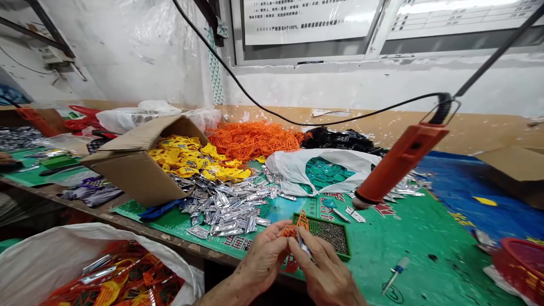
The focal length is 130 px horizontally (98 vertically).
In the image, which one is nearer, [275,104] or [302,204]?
[302,204]

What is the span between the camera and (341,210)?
426mm

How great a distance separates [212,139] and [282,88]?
1.911 feet

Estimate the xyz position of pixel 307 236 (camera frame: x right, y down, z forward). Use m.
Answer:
(0.070, 0.185, 0.228)

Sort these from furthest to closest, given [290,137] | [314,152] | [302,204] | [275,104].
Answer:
[275,104] > [290,137] > [314,152] > [302,204]

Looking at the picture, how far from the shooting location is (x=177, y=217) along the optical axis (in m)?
0.40

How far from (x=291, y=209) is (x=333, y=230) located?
0.417 ft

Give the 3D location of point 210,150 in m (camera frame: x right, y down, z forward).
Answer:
(-0.257, -0.030, 0.622)

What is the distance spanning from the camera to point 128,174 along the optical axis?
34.4 cm

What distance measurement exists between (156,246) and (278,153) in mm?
523

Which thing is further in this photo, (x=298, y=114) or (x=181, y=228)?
(x=298, y=114)

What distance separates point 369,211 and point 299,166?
0.28 metres

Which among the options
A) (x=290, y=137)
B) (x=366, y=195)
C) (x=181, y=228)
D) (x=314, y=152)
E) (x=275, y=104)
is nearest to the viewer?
(x=366, y=195)

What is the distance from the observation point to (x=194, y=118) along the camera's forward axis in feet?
2.08

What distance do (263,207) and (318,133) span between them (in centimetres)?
62.8

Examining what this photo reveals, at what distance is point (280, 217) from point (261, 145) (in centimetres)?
45.8

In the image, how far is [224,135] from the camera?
701mm

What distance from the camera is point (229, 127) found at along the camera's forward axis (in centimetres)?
83.0

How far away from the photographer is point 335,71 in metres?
0.68

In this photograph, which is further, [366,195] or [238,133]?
[238,133]

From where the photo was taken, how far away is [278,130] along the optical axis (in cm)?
75.5

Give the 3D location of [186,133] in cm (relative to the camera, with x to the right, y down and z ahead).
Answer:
(-34.8, -12.6, 59.3)

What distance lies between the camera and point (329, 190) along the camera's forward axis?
0.50 meters
